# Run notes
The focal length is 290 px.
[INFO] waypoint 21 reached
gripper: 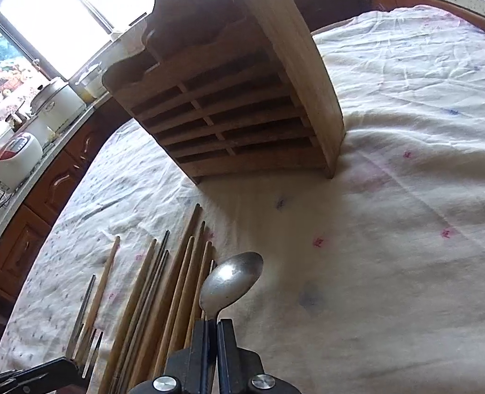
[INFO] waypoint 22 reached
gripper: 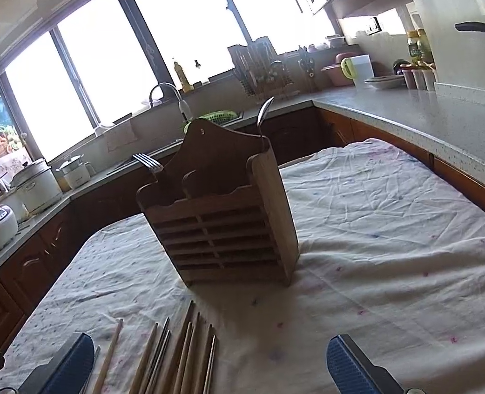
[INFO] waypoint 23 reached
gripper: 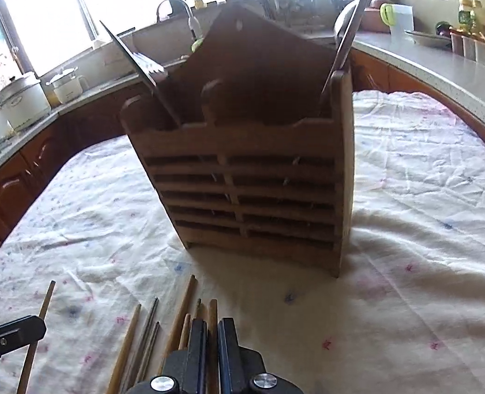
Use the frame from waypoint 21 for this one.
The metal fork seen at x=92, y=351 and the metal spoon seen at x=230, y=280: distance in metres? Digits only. 0.140
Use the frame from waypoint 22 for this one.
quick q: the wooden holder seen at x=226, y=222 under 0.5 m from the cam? yes
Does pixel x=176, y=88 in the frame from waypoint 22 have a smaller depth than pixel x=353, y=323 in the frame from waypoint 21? no
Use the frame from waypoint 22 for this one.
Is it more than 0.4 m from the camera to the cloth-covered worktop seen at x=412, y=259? no
